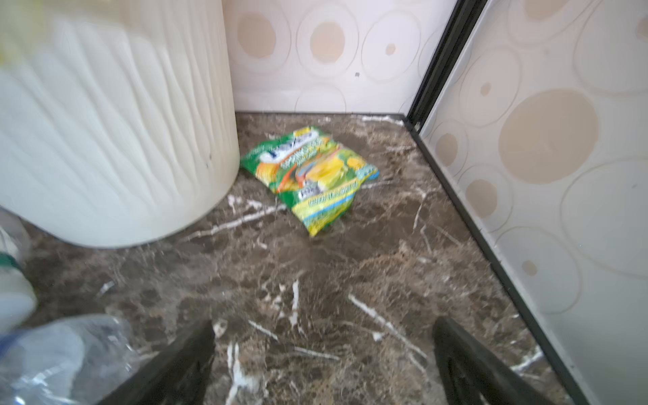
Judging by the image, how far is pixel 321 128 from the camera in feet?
1.271

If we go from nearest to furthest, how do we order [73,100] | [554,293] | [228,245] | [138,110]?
[73,100]
[138,110]
[228,245]
[554,293]

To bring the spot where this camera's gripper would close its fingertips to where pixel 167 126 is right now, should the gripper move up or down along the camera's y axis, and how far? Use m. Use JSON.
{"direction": "up", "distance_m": 0.103}

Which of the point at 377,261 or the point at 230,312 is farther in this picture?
the point at 377,261

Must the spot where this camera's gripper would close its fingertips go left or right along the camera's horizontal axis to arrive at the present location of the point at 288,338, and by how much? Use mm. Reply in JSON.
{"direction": "left", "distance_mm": 30}

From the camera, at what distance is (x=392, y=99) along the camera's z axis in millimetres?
462

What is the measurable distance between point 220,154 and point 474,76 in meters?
0.401

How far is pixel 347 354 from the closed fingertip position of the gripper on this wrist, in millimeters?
131

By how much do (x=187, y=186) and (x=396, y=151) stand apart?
30.5 centimetres

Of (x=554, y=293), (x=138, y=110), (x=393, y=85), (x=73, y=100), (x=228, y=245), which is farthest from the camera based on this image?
(x=393, y=85)

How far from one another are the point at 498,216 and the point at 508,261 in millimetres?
62

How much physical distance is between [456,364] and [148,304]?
240 millimetres

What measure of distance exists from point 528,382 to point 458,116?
1.169 ft

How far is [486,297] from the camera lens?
24.5cm

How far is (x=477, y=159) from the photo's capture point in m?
0.367

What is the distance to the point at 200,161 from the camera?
0.708 feet

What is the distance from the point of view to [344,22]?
35.1 cm

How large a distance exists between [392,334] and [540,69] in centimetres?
34.0

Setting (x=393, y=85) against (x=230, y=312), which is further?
(x=393, y=85)

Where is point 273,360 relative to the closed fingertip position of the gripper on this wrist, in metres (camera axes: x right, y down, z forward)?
(-0.041, 0.075, 0.095)

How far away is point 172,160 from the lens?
190mm

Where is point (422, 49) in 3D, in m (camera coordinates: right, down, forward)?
(0.174, -0.251, 0.400)

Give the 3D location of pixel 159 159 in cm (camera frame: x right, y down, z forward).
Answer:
(-13.1, -3.1, 18.1)

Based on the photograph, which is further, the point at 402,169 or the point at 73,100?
the point at 402,169

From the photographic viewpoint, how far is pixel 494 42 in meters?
0.330

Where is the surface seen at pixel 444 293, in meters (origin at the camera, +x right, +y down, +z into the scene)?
(0.130, 0.093, 0.242)

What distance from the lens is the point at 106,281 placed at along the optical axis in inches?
8.22
